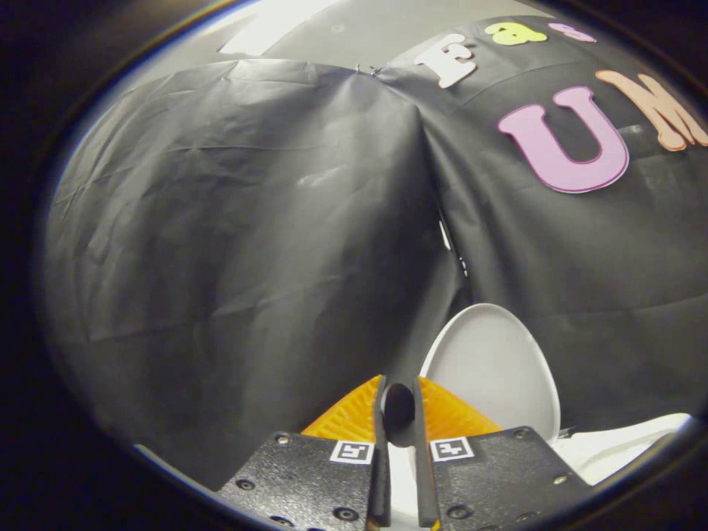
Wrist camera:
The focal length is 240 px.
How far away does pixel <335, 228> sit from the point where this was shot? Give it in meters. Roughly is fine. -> The depth is 0.43 m.
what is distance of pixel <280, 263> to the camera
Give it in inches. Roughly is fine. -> Roughly 16 in from the viewpoint.
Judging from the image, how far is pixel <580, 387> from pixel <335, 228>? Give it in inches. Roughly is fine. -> Around 28 in.
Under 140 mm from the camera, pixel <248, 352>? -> No.
